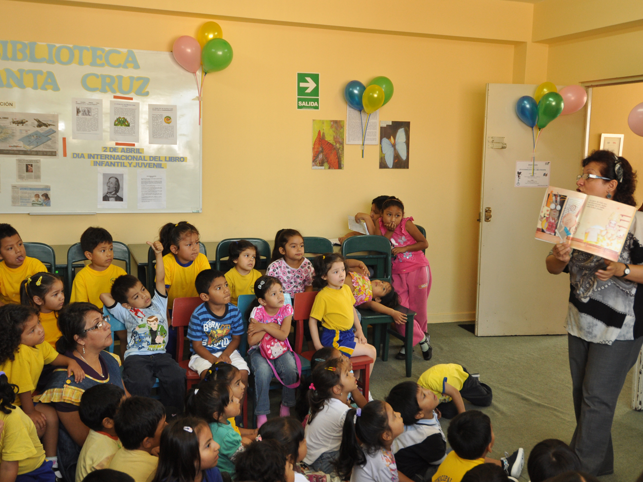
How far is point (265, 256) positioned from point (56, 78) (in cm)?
203

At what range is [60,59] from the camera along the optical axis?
3954 mm

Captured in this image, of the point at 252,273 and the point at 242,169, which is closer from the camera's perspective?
the point at 252,273

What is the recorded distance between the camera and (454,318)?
5.19 metres

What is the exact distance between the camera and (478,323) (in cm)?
478

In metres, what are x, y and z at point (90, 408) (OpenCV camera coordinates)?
(-0.88, 0.64, 2.04)

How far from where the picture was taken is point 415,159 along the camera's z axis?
4.91 m

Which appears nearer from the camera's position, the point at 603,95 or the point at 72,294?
the point at 72,294

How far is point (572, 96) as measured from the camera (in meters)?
4.45

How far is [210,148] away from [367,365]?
2.27m

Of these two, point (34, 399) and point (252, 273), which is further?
point (252, 273)

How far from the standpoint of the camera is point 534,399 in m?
3.39

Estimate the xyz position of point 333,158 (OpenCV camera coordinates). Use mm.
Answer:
(108, -720, 4700)

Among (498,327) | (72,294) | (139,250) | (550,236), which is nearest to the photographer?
(550,236)

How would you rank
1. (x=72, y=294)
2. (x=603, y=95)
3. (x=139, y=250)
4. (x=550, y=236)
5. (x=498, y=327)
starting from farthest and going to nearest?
(x=603, y=95), (x=498, y=327), (x=139, y=250), (x=72, y=294), (x=550, y=236)

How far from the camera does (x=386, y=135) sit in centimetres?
480

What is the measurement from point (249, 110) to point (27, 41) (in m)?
1.68

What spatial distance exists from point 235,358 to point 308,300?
0.60 metres

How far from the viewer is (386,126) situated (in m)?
4.79

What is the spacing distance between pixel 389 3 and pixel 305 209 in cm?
188

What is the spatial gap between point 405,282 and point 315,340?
1.42m

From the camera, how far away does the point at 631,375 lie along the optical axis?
159 inches

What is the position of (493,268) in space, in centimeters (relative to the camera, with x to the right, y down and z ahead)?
(153, 25, 476)
